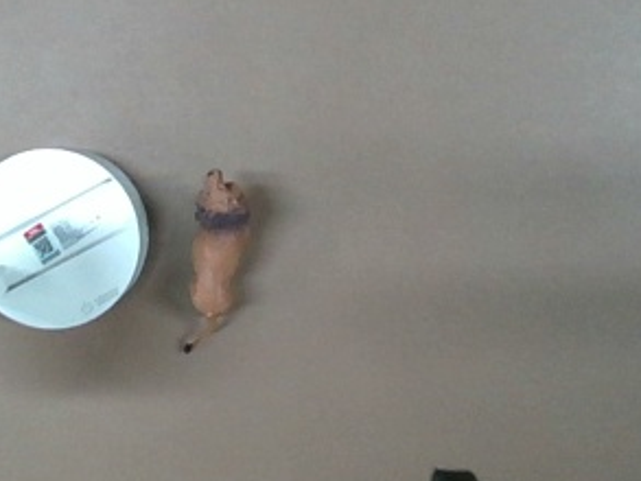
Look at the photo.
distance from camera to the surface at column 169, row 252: 57.1 cm.
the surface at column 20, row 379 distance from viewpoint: 57.8 cm.
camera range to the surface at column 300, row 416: 59.0 cm.
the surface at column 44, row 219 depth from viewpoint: 53.8 cm.
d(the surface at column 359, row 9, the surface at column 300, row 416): 27.7 cm.
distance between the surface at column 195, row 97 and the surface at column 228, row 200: 9.8 cm.
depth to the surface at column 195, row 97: 55.8 cm.
